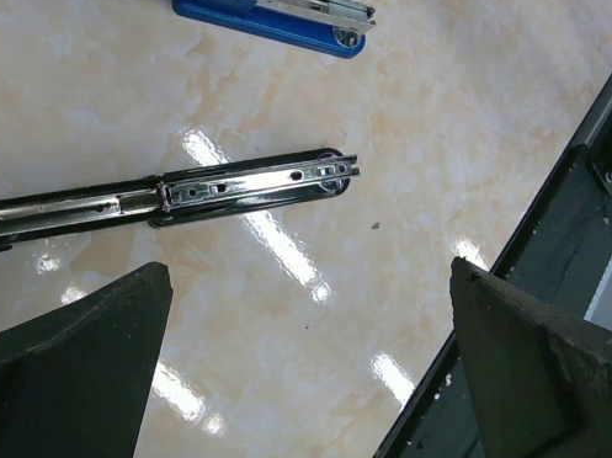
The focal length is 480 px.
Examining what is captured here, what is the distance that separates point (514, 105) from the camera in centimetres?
48.7

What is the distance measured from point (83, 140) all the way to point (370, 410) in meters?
0.27

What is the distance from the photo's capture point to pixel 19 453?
0.249 ft

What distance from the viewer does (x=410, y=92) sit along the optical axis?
411mm

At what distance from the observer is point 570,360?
7.9 centimetres

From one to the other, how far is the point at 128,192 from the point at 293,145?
0.415 ft

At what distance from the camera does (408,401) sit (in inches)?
15.26

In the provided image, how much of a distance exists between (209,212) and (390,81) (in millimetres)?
200

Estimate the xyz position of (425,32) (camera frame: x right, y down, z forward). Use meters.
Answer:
(0.108, -0.177, 0.427)

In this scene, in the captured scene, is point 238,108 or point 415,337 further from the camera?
point 415,337

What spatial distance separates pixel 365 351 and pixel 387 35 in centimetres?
26.1

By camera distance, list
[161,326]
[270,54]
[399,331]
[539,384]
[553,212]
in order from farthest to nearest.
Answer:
1. [553,212]
2. [399,331]
3. [270,54]
4. [161,326]
5. [539,384]

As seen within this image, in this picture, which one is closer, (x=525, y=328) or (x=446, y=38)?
(x=525, y=328)

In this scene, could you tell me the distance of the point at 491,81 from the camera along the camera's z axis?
471 millimetres

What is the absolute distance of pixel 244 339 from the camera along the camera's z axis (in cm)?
31.7

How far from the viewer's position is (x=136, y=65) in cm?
29.1

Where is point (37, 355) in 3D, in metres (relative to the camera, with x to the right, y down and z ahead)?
(-0.045, 0.021, 0.081)

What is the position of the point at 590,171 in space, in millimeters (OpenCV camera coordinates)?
(325, -65, 544)

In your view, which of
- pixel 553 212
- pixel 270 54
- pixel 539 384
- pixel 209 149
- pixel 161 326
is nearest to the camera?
pixel 539 384

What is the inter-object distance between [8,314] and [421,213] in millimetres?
305

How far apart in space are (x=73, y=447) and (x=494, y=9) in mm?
529

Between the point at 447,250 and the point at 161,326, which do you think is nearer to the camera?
the point at 161,326

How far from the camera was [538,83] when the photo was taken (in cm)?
51.4
